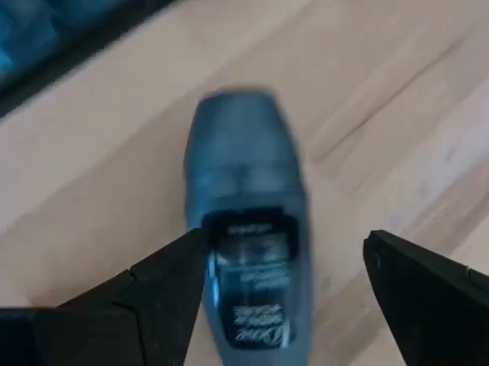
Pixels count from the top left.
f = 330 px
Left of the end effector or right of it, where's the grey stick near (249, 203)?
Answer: Left, as far as I can tell.
